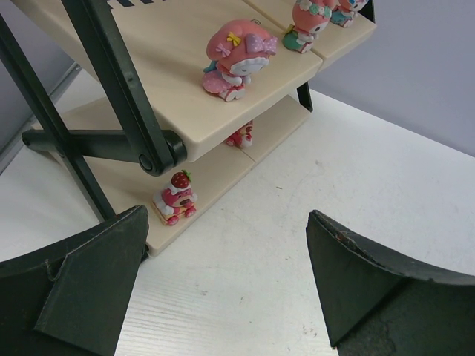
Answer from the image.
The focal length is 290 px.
Query: How far is the strawberry at (182, 178) in front of your fingers, counting only the gripper's forward direction (cm)? Digits only.
Result: 14.7
Query: Give the straight-line distance between the pink toy at (240, 50) and the tool tip. Use cm. Digits only.
Result: 10.2
Query: To grab the strawberry at (182, 178), do I steer left or right?
Result: left
Query: quick check: the strawberry-topped toy at (174, 203) left or right of the tool tip
Result: left
